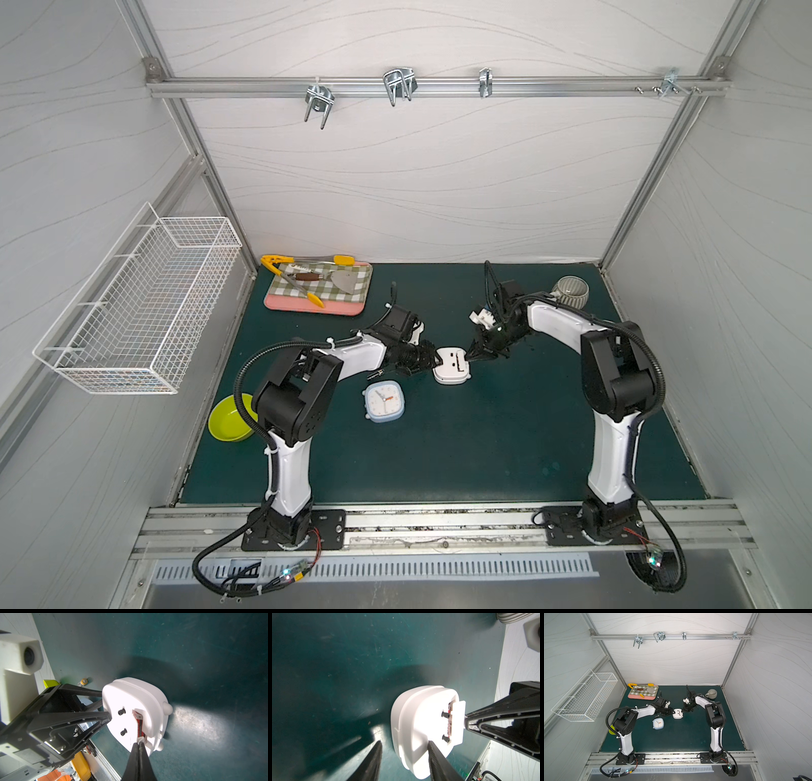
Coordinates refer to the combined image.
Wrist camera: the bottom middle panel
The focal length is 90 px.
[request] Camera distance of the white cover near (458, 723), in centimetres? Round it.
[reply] 12 centimetres.
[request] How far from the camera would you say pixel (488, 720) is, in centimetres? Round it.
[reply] 11 centimetres.
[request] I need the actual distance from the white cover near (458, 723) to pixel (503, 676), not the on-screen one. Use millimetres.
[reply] 540 millimetres.
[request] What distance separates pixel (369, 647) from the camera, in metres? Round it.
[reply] 0.08 metres.
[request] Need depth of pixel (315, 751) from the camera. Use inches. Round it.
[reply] 3 inches.
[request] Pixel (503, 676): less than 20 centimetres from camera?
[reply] Nope.
